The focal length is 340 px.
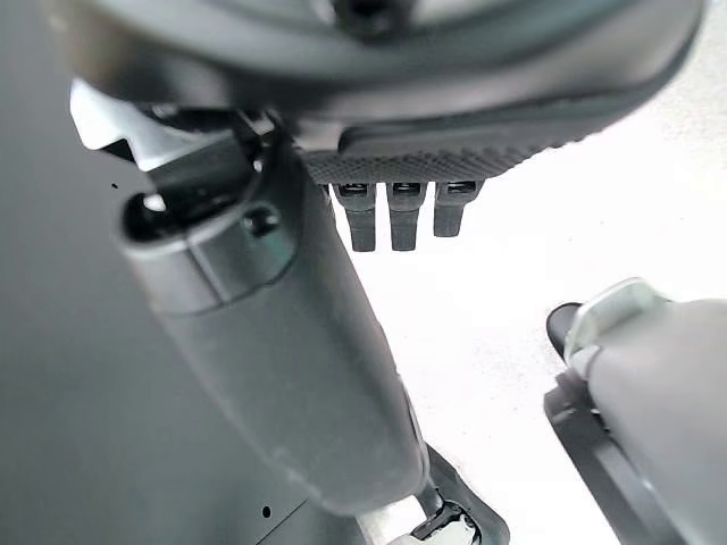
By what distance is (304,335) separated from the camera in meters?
0.061

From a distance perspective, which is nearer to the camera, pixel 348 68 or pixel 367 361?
pixel 348 68

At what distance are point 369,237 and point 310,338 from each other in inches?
4.40

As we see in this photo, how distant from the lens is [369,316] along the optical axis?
0.074 metres

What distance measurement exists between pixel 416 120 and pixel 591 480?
0.205m

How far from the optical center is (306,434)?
7.1 centimetres

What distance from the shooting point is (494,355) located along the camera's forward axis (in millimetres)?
450

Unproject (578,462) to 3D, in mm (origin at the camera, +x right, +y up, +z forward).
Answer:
(115, -96, 179)

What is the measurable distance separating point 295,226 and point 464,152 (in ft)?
0.118

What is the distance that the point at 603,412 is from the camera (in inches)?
7.10

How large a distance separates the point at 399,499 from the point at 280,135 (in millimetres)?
95

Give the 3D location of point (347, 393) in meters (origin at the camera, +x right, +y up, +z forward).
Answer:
(-0.003, -0.023, 0.070)

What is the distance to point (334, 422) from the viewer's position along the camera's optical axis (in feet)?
0.237

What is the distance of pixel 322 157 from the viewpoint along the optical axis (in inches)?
2.70

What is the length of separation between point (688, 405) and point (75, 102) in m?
0.225

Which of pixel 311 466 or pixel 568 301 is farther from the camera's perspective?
pixel 568 301

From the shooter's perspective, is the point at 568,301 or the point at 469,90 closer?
the point at 469,90

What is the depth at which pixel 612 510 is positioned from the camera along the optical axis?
0.522 ft

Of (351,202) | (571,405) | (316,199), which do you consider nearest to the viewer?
(316,199)

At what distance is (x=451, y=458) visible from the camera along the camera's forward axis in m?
0.465

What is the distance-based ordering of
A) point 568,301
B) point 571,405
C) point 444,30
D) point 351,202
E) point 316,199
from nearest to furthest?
point 444,30, point 316,199, point 351,202, point 571,405, point 568,301

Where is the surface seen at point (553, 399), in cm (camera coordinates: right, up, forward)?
(12.2, -7.4, 21.4)
